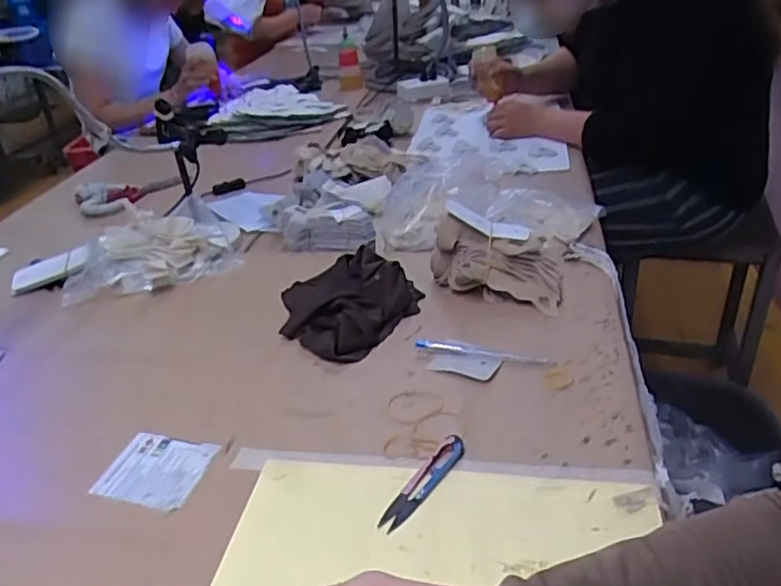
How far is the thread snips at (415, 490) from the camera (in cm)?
51.3
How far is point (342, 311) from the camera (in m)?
0.732
